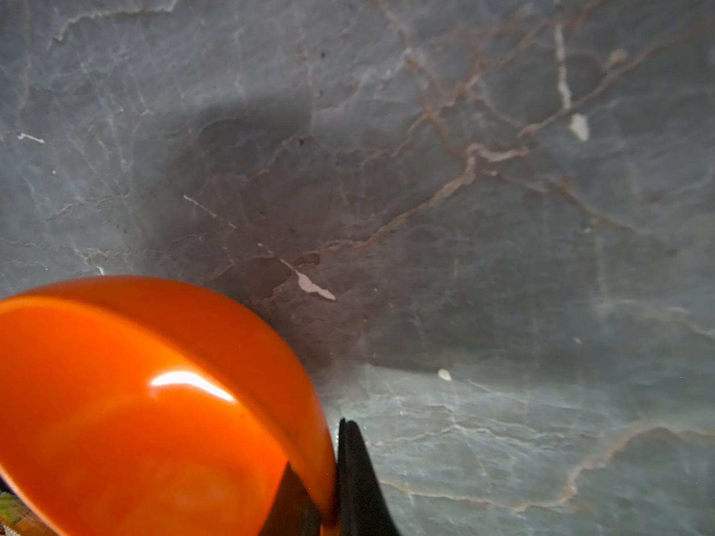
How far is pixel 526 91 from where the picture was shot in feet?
0.25

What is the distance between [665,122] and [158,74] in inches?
5.41

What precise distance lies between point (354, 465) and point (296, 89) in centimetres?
9.6

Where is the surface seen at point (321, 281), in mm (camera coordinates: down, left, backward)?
(4, 14, -108)

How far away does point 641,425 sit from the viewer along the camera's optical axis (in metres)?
0.10

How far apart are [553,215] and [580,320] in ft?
0.10

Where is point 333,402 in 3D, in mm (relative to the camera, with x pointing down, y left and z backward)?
(53, 11, -128)

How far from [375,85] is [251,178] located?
0.05 m

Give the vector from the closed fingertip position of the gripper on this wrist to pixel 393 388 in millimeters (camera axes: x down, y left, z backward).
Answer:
(-7, -25, -24)

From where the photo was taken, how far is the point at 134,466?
0.359ft

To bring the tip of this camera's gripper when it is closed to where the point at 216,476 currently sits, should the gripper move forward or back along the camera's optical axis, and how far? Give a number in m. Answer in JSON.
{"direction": "forward", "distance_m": 0.022}

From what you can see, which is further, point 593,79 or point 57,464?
point 57,464

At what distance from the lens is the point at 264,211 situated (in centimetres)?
10.2

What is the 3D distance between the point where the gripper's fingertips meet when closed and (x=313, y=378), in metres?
0.03

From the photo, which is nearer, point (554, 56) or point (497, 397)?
point (554, 56)

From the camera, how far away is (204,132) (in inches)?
3.79

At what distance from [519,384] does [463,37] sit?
0.317ft

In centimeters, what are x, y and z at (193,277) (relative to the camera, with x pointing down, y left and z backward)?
(0.4, 6.9, -12.0)

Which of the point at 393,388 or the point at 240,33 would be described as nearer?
the point at 240,33

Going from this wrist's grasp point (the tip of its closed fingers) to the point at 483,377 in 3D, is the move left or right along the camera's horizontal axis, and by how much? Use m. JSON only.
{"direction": "right", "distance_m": 0.053}

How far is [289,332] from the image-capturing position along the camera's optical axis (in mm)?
119

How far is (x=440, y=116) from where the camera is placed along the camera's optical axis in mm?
82

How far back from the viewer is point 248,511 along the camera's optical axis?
0.11 metres

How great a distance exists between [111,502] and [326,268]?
0.377 feet

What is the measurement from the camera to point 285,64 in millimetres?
84
